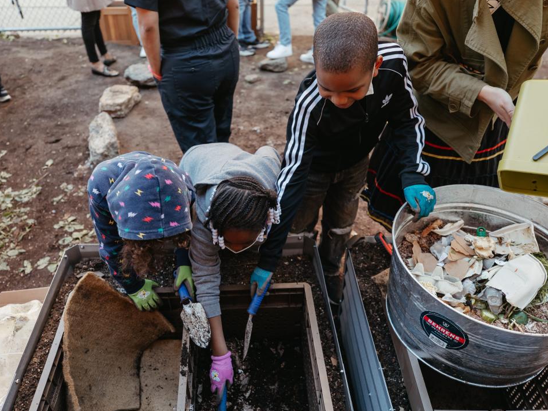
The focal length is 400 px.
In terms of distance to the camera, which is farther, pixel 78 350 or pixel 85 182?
pixel 85 182

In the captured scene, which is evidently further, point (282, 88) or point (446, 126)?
point (282, 88)

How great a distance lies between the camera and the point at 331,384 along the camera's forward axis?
168 cm

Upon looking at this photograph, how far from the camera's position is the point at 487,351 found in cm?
119

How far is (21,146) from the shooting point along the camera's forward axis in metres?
4.06

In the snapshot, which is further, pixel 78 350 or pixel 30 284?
pixel 30 284

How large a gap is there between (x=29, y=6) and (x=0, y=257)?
6.31 m

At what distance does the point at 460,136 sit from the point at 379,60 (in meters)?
0.54

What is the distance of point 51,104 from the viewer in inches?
186

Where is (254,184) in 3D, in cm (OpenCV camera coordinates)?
(-7, -8, 152)

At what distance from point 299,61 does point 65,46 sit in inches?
141

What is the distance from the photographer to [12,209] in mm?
3350

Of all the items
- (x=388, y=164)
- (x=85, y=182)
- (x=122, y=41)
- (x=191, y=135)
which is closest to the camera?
(x=388, y=164)

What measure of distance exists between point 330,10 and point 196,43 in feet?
14.3

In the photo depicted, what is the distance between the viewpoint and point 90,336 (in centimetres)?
179

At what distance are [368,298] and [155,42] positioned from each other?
5.75 ft

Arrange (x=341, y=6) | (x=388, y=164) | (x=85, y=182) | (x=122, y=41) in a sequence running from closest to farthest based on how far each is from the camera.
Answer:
(x=388, y=164)
(x=85, y=182)
(x=122, y=41)
(x=341, y=6)

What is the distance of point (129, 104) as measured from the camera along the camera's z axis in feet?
14.9

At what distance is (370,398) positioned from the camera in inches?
67.2

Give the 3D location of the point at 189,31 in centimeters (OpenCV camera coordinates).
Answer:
(-48, -98, 226)

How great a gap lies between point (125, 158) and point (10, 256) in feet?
6.51

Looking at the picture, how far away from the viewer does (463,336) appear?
1191 millimetres

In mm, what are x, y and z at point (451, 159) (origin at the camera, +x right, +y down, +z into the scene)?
(829, -214, 1874)
